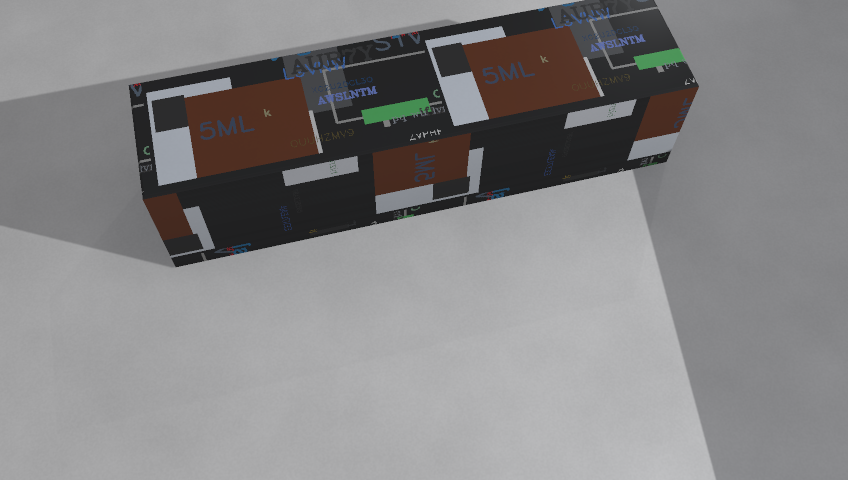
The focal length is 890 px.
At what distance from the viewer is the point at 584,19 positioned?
0.968 ft

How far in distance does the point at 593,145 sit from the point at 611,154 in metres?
0.011

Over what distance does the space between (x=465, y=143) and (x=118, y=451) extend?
0.458 ft

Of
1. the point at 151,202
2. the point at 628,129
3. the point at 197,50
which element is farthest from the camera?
the point at 197,50

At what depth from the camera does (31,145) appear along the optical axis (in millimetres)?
320

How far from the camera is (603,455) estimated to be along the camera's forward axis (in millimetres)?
267

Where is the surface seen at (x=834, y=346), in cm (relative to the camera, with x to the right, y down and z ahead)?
(13.1, 3.4, 28.5)

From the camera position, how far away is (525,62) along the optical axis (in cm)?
28.6

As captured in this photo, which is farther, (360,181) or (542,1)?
(542,1)

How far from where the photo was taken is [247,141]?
269mm

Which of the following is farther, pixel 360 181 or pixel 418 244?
pixel 418 244

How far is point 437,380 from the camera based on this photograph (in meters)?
0.278

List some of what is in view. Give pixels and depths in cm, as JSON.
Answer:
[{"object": "box", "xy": [406, 125], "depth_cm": 27.3}]

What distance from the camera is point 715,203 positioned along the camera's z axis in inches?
12.27

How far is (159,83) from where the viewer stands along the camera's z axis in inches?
11.01

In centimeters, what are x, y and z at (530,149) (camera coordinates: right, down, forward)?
(3.4, -2.9, 28.9)

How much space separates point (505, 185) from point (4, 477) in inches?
7.08

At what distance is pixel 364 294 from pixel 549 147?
0.077m
